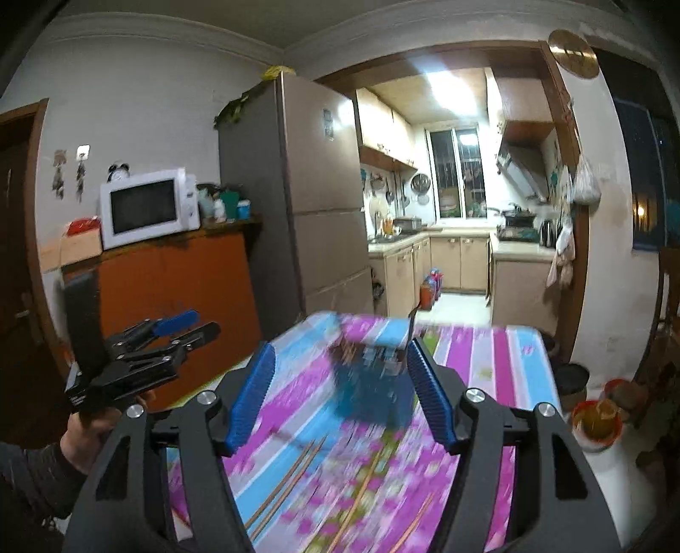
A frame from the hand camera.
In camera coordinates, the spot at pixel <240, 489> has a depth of twenty-eight centimetres.
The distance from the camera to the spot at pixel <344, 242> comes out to one hundred thirty-three centimetres.
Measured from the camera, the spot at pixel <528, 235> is one hundred seventy-four centimetres away.
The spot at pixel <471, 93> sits one hundred ninety-seven centimetres from the camera.
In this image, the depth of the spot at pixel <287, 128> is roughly ninety-seven centimetres.
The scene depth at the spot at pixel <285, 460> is thirty-five centimetres.
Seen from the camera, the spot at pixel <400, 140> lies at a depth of two hundred seventy-one centimetres.
